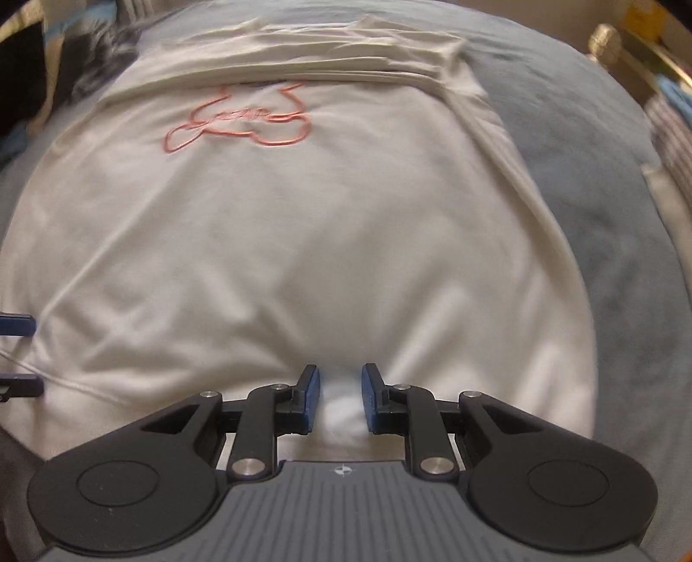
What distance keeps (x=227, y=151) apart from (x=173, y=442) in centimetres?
23.3

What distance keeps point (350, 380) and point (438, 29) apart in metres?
0.56

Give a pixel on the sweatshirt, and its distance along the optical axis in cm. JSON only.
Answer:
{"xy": [303, 260], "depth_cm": 18.7}

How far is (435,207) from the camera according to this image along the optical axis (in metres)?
0.20

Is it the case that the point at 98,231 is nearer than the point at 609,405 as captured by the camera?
No

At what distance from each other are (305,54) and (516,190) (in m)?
0.27

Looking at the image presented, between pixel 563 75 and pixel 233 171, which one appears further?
pixel 563 75

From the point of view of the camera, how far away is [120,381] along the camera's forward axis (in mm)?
157

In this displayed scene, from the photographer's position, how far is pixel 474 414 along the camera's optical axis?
0.245 feet

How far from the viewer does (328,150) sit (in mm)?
230

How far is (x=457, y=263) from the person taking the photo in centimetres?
18.8

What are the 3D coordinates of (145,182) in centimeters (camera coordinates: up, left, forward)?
(9.6, 16.2, 22.1)

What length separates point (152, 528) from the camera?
3.7 cm

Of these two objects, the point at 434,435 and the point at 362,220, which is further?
the point at 362,220

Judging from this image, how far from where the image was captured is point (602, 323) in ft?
0.58

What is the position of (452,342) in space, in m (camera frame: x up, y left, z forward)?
(-0.024, -0.061, 0.168)

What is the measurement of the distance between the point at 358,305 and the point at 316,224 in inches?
2.37

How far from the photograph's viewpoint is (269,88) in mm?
273
